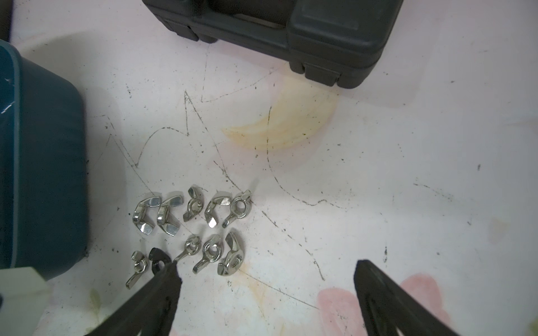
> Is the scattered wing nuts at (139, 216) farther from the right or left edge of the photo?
right
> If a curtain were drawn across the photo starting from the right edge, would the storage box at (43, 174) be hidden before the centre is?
no
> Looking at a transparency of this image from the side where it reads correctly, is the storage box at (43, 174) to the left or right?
left
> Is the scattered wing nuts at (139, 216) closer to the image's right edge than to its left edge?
no
